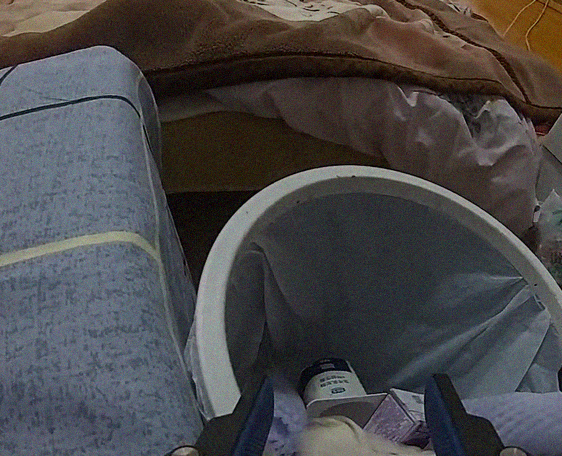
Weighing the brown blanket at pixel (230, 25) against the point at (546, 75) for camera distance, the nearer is the brown blanket at pixel (230, 25).
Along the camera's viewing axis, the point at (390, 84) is 571 millimetres out.
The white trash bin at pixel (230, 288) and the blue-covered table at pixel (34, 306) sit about 92 millimetres from each other.
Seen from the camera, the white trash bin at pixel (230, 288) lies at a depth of 167 millimetres.
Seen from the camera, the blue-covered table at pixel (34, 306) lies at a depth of 137 millimetres.
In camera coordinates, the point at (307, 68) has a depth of 515 millimetres.
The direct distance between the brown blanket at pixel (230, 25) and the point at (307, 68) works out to 136 millimetres.
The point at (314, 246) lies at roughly 250 millimetres from the camera.
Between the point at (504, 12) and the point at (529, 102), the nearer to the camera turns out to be the point at (529, 102).
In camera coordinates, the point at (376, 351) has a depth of 295 millimetres.
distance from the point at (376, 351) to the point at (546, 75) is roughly 991 millimetres
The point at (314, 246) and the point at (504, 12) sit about 1483 millimetres from each other.
